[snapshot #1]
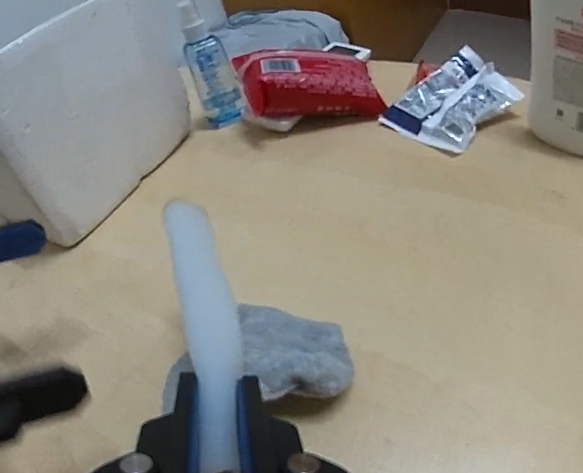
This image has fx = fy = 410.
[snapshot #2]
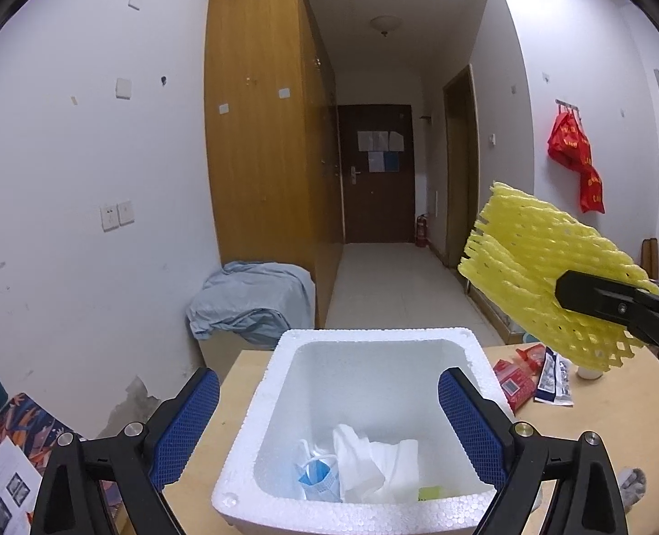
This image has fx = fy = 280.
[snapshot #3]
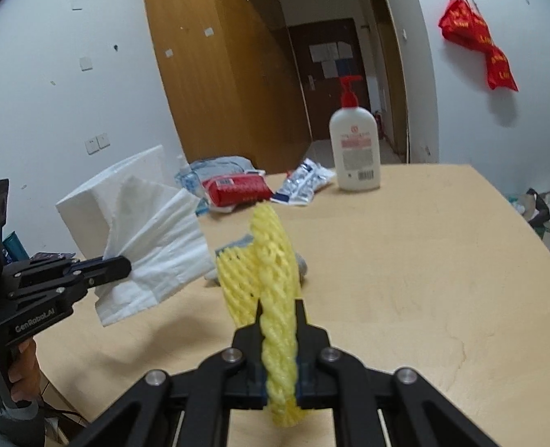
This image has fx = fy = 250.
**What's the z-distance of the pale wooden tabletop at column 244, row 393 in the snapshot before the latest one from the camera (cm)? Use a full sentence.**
The pale wooden tabletop at column 244, row 393 in the snapshot before the latest one sits 39.1 cm from the camera.

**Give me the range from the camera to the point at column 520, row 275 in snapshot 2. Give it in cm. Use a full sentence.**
The estimated depth of the point at column 520, row 275 in snapshot 2 from the camera is 10.8 cm.

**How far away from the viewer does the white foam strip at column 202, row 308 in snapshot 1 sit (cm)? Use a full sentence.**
From the lens, the white foam strip at column 202, row 308 in snapshot 1 is about 12.3 cm away.

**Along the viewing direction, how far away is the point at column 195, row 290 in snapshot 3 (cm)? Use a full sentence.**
Along the camera's viewing axis, the point at column 195, row 290 in snapshot 3 is 29.4 cm out.

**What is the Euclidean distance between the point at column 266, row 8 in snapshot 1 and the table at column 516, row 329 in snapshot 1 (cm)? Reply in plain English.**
Straight-line distance, the point at column 266, row 8 in snapshot 1 to the table at column 516, row 329 in snapshot 1: 178.4 cm.

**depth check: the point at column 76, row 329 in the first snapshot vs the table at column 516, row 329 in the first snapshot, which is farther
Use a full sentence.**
Of the point at column 76, row 329 in the first snapshot and the table at column 516, row 329 in the first snapshot, the more remote from the camera is the point at column 76, row 329 in the first snapshot.

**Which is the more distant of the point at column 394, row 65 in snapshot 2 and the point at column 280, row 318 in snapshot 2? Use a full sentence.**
Of the point at column 394, row 65 in snapshot 2 and the point at column 280, row 318 in snapshot 2, the more remote from the camera is the point at column 394, row 65 in snapshot 2.

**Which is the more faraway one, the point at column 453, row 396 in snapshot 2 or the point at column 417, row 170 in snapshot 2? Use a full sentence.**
As for the point at column 453, row 396 in snapshot 2 and the point at column 417, row 170 in snapshot 2, the farther away is the point at column 417, row 170 in snapshot 2.

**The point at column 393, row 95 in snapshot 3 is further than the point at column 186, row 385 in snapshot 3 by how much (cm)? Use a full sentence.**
The depth offset of the point at column 393, row 95 in snapshot 3 relative to the point at column 186, row 385 in snapshot 3 is 230.7 cm.

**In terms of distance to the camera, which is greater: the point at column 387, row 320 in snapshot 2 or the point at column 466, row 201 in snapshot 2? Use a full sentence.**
Between the point at column 466, row 201 in snapshot 2 and the point at column 387, row 320 in snapshot 2, the one that lies farther from the camera is the point at column 466, row 201 in snapshot 2.

